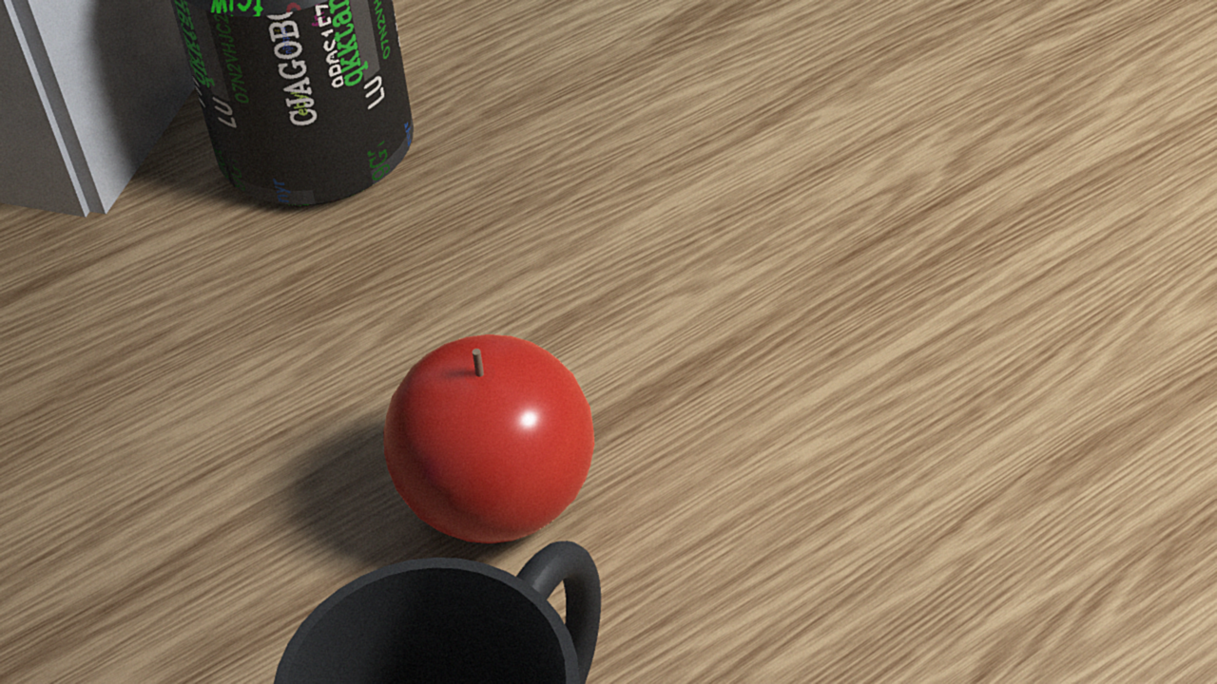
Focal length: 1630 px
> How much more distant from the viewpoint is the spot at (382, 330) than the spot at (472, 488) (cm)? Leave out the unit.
10.8
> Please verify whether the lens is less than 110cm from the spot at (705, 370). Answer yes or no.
yes
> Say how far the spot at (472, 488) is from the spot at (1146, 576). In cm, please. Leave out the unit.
21.5
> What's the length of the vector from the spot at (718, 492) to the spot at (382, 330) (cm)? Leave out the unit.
14.4
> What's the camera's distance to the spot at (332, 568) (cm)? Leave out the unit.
53.3
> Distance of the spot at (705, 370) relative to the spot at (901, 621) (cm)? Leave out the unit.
12.2
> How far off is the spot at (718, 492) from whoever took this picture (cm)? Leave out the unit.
54.7
